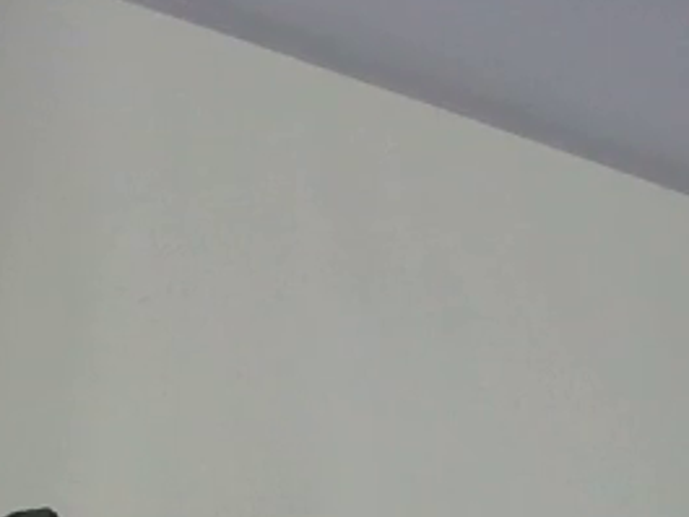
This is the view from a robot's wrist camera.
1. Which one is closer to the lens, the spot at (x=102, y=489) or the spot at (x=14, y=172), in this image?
spot at (x=102, y=489)
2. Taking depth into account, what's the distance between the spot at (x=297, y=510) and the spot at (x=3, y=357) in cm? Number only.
14.0
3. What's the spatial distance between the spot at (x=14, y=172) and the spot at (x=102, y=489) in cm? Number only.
16.7
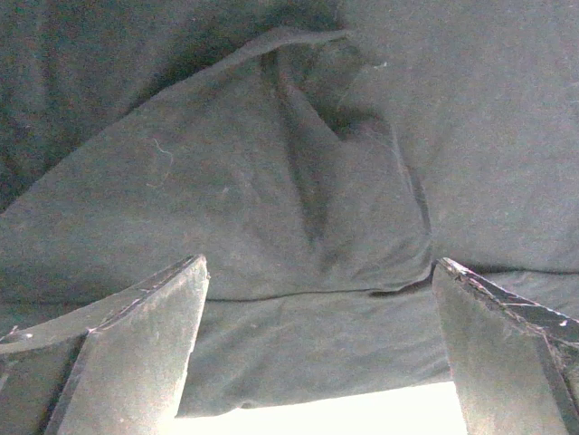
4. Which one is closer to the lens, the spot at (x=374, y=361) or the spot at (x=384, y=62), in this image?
spot at (x=384, y=62)
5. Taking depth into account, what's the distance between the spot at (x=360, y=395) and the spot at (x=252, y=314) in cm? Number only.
14.7
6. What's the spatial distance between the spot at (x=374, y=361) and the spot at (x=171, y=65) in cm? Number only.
25.6
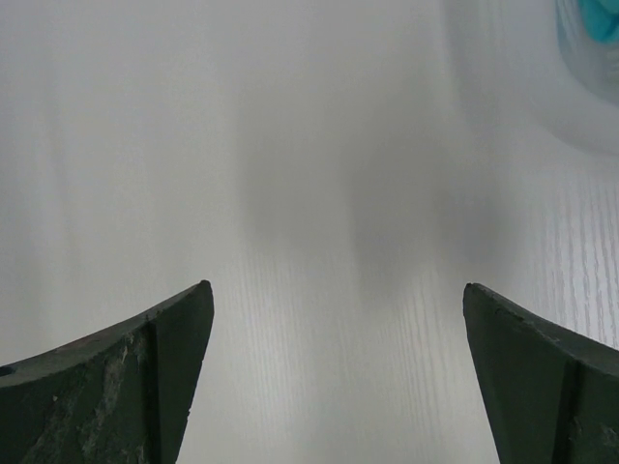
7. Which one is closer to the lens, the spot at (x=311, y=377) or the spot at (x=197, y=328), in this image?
spot at (x=197, y=328)
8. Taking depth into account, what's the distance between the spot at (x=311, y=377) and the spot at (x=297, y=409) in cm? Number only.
2.4
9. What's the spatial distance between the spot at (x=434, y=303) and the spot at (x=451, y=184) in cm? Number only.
6.6
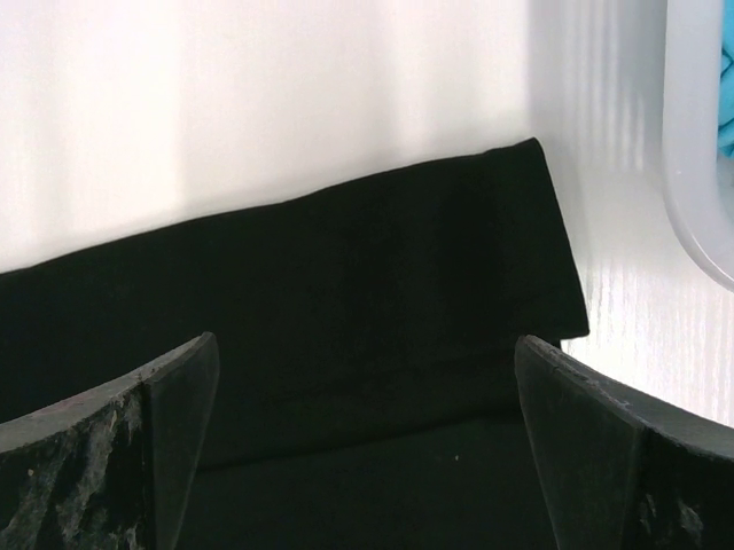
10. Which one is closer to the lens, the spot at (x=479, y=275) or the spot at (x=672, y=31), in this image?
spot at (x=672, y=31)
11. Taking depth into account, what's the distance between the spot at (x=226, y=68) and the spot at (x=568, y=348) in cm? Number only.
22.8
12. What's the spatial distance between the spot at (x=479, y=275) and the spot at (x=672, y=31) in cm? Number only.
13.3
